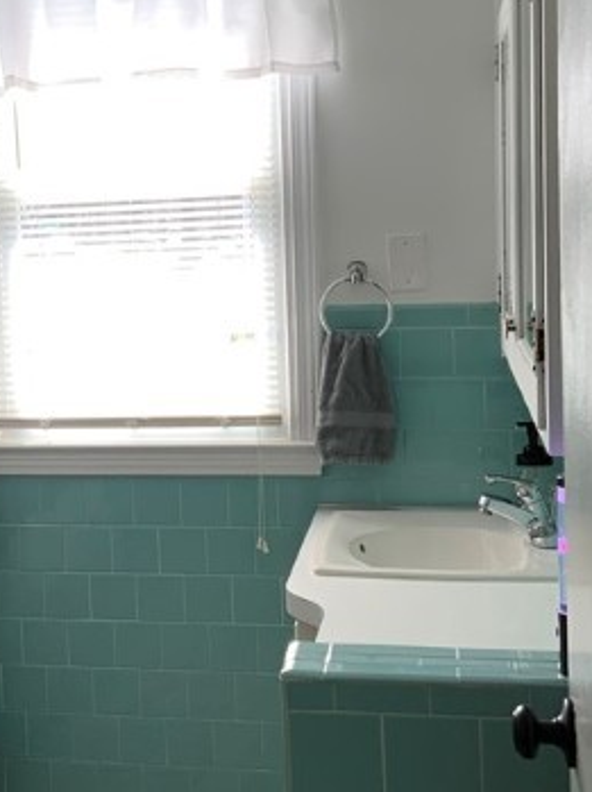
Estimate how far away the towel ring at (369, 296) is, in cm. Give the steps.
Edges: (353, 260), (353, 330)
Real size ≈ 17.0 cm
Size in pixels = 330 − 260 = 70 px
Focal length ≈ 1370 px
Depth = focal length × real size ÷ size in pixels = 1370 × 17.0 ÷ 70 = 332.7 cm
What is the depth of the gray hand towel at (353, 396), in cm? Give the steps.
Edges: (358, 330), (357, 463)
Real size ≈ 31.8 cm
Size in pixels = √((358 − 357)² + (463 − 330)²) = 133 px
Depth = focal length × real size ÷ size in pixels = 1370 × 31.8 ÷ 133 = 327.6 cm
